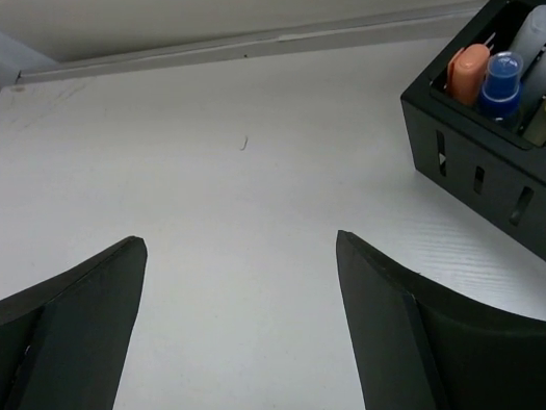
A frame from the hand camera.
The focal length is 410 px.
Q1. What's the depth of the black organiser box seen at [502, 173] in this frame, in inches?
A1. 9.8 inches

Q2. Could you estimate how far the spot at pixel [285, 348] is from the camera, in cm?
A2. 37.8 centimeters

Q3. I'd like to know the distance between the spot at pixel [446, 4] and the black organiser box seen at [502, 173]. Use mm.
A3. 277 millimeters

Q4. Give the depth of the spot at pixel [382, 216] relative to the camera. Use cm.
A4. 38.2 centimeters

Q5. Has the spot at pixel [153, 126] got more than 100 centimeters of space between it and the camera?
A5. no

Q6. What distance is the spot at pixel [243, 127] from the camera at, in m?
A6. 0.475 meters

